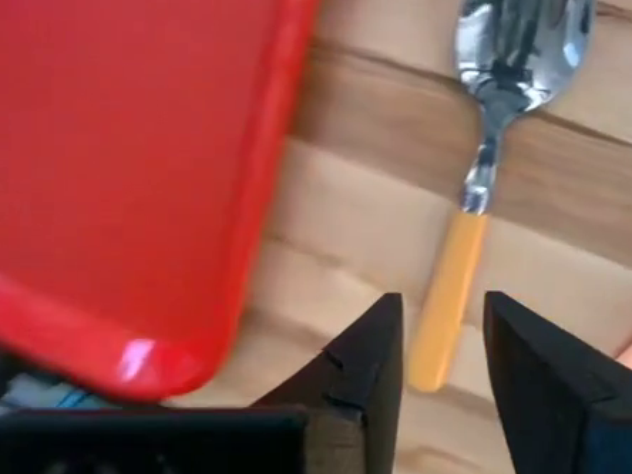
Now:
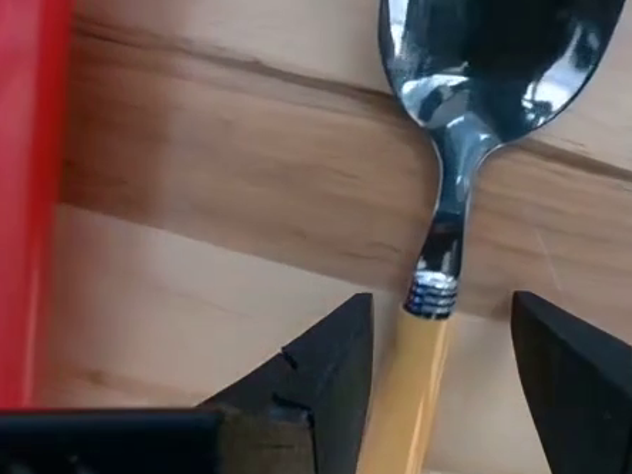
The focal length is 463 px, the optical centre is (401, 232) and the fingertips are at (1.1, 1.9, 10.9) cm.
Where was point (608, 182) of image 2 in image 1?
[594, 141]
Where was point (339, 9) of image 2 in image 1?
[432, 27]
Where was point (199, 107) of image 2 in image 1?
[357, 84]
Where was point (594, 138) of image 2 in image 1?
[585, 113]
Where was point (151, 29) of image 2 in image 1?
[335, 39]
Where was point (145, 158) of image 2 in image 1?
[325, 111]
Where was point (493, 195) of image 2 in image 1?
[519, 144]
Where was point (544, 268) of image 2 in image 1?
[549, 193]
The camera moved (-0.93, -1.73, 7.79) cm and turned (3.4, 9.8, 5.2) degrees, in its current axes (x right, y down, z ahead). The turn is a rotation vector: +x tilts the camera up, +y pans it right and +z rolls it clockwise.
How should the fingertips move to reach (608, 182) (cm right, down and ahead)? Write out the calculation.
Same point in image 1: (594, 141)
Lens distortion: small
Corrected for the turn = (594, 141) rotated by (-3.4, -9.8, -5.2) degrees = (498, 161)
Shift in x = 498 − 608 = -110 px
Pixels from centre = 498 − 401 = 97 px
Depth = (focal length × move right − pixels from centre × move ahead) ÷ shift = (463 × (-0.93) − 97 × 7.79) ÷ (-110) = (-430.59 − 755.63) ÷ (-110) = -1186.22 ÷ (-110) = 10.8 cm
Right of the camera = (x − centre x) × depth ÷ focal length = (608 − 401) × 10.8 ÷ 463 = 4.8 cm
Down from the camera = (y − centre y) × depth ÷ focal length = (182 − 232) × 10.8 ÷ 463 = -1.2 cm
From the fingertips = (right, down, depth) − fingertips = (4.8, -1.2, 10.8) − (1.1, 1.9, 10.9) = (3.7, -3.1, -0.1) cm
Would closing now pinch that exact spot? no
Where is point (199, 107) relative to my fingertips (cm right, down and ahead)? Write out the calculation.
Same point in image 1: (357, 84)
Lens distortion: small
Corrected for the turn = (357, 84) rotated by (-3.4, -9.8, -5.2) degrees = (264, 118)
Shift in x = 264 − 199 = 65 px
Pixels from centre = 264 − 401 = -137 px
Depth = (focal length × move right − pixels from centre × move ahead) ÷ shift = (463 × (-0.93) − (-137) × 7.79) ÷ 65 = (-430.59 − (-1067.23)) ÷ 65 = 636.64 ÷ 65 = 9.8 cm
Right of the camera = (x − centre x) × depth ÷ focal length = (199 − 401) × 9.8 ÷ 463 = -4.3 cm
Down from the camera = (y − centre y) × depth ÷ focal length = (107 − 232) × 9.8 ÷ 463 = -2.6 cm
From the fingertips = (right, down, depth) − fingertips = (-4.3, -2.6, 9.8) − (1.1, 1.9, 10.9) = (-5.4, -4.5, -1.1) cm
Would closing now pinch that exact spot? no
